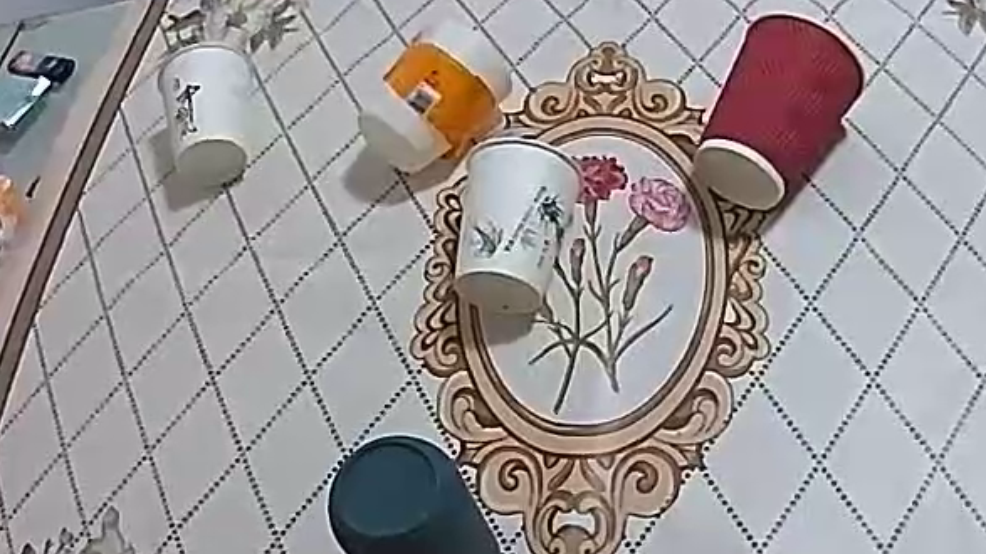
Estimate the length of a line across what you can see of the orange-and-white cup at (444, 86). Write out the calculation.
Actual size ≈ 11.0 cm
Endpoints: (373, 154), (491, 42)
Size in pixels = √((491 − 373)² + (154 − 42)²) = 163 px
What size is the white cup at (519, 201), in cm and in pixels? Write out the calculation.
Actual size ≈ 10.6 cm
Endpoints: (505, 314), (527, 140)
Size in pixels = √((527 − 505)² + (314 − 140)²) = 175 px
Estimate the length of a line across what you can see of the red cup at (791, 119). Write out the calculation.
Actual size ≈ 8.0 cm
Endpoints: (722, 89), (837, 140)
Size in pixels = √((837 − 722)² + (140 − 89)²) = 126 px
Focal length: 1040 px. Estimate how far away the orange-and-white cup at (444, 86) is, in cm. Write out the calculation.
Distance = focal length × actual size ÷ size in pixels = 1040 × 11.0 ÷ 163 = 70.2 cm
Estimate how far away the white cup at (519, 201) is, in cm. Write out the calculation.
Distance = focal length × actual size ÷ size in pixels = 1040 × 10.6 ÷ 175 = 63.0 cm
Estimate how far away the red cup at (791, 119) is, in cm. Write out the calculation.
Distance = focal length × actual size ÷ size in pixels = 1040 × 8.0 ÷ 126 = 66.0 cm
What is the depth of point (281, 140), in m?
0.728
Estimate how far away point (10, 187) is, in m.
0.675
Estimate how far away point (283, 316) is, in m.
0.650
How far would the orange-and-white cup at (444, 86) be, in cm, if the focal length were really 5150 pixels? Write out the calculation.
Distance = focal length × actual size ÷ size in pixels = 5150 × 11.0 ÷ 163 = 347.5 cm
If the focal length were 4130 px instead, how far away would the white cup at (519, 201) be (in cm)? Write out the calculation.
Distance = focal length × actual size ÷ size in pixels = 4130 × 10.6 ÷ 175 = 250.2 cm
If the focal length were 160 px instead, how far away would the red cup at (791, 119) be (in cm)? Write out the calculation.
Distance = focal length × actual size ÷ size in pixels = 160 × 8.0 ÷ 126 = 10.2 cm
